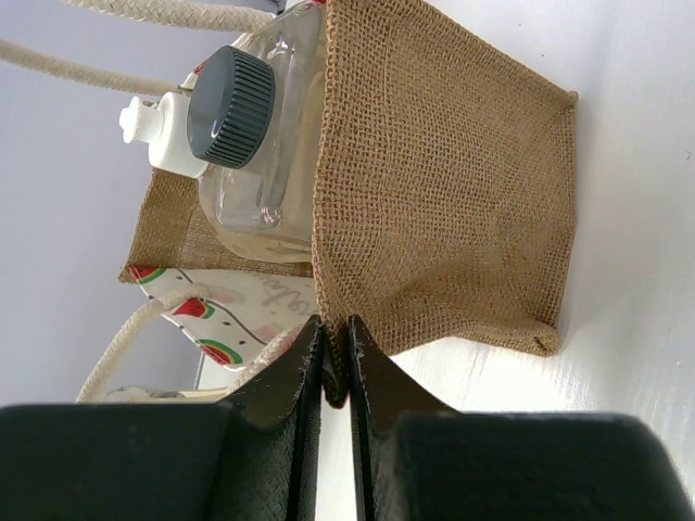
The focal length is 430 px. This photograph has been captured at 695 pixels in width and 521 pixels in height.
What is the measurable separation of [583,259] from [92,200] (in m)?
0.525

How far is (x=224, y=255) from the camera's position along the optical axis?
0.296 meters

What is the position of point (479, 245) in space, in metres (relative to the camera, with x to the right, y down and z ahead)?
(0.055, -0.008, 0.176)

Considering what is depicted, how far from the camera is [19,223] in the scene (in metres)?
0.470

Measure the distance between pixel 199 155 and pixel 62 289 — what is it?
485mm

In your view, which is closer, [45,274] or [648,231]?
[648,231]

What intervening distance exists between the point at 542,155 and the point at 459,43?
0.075 m

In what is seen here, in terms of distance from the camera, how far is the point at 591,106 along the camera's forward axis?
0.217 metres

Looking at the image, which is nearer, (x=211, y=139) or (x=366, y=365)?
(x=366, y=365)

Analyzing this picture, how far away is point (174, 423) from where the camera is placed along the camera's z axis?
0.110 feet

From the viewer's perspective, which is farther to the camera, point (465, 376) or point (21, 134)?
point (21, 134)

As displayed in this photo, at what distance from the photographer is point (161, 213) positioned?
267mm

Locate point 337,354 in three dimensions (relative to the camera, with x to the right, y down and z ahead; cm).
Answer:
(-0.3, 2.2, 10.5)

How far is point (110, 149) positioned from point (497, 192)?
0.493 m

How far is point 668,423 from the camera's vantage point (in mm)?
175

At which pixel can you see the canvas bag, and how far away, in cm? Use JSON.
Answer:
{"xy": [445, 195], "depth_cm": 15.9}

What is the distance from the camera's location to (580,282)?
0.686ft

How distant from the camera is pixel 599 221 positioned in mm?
206
